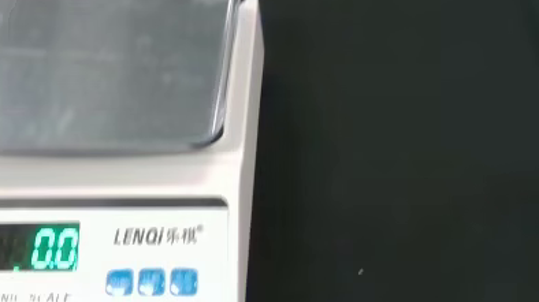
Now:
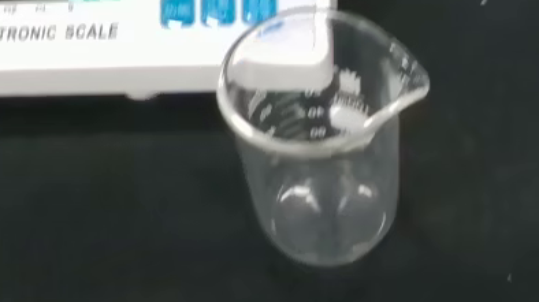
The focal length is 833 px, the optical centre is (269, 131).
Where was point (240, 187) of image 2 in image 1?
out of view
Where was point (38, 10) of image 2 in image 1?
[8, 279]
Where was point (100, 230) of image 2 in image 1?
out of view
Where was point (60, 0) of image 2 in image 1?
[26, 271]
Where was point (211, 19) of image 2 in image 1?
[146, 290]
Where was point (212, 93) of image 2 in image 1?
out of view
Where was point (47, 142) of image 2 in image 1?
out of view
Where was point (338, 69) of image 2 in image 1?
out of view
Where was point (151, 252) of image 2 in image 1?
out of view
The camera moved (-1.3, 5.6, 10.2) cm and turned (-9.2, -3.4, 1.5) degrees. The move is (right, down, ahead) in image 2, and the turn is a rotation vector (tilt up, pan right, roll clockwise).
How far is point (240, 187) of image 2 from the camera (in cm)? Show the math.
In image 1: out of view, so can't triangulate
Depth ≈ 30.7 cm
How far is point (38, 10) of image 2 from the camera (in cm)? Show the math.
In image 1: (8, 279)
Lens distortion: small
Corrected for the turn = (8, 279) rotated by (9.2, 3.4, -1.5) degrees = (67, 148)
Shift in y = 148 − 10 = 138 px
Pixels from centre = 148 − 131 = 17 px
Depth = (focal length × move down − pixels from centre × move ahead) / shift = (833 × 5.6 − 17 × 10.2) / 138 = (4664.8 − 173.4) / 138 = 4491.4 / 138 = 32.5 cm
